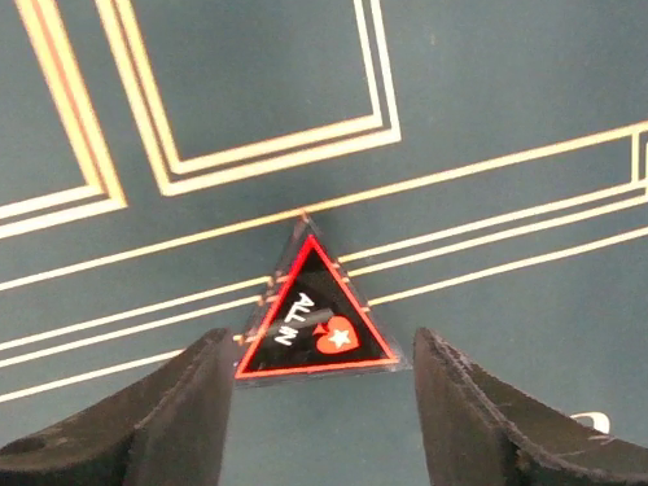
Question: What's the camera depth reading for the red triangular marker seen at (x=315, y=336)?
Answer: 0.199 m

